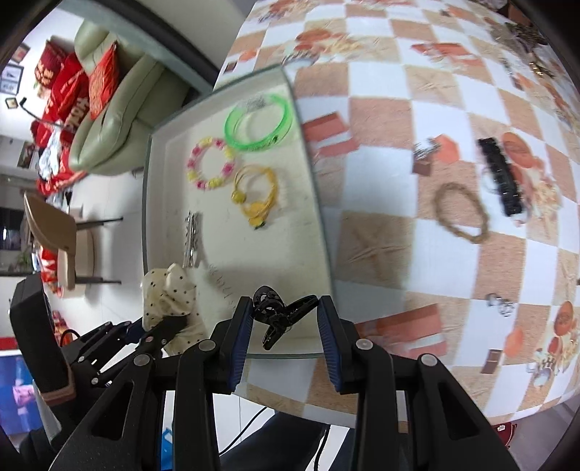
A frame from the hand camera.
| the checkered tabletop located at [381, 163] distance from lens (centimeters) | 18 |
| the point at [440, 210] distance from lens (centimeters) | 16 |
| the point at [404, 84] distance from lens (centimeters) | 17 |
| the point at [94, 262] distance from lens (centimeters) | 147 |
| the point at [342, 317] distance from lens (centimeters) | 19 |
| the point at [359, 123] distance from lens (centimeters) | 19 |
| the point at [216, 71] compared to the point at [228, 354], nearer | point at [228, 354] |
